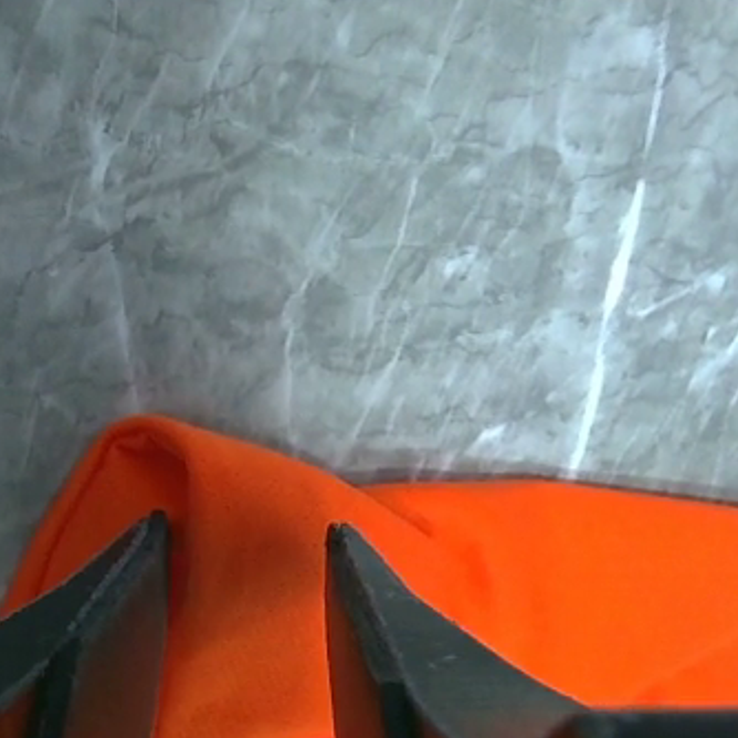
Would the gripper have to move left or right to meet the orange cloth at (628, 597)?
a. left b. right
b
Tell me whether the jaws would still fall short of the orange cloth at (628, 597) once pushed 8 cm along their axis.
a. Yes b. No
b
